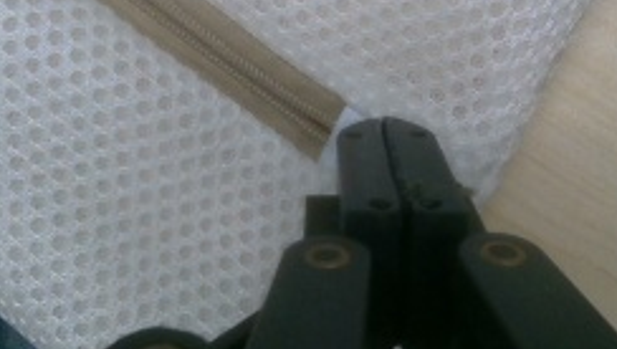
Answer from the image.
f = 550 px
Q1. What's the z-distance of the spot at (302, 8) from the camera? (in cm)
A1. 11.2 centimetres

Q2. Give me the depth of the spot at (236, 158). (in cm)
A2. 9.8 centimetres

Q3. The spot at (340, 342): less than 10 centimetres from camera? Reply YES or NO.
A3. YES

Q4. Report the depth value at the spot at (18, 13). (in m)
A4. 0.121 metres

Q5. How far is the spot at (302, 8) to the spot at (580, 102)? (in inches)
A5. 2.3 inches

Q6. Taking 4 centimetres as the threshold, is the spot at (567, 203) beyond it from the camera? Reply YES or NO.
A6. YES

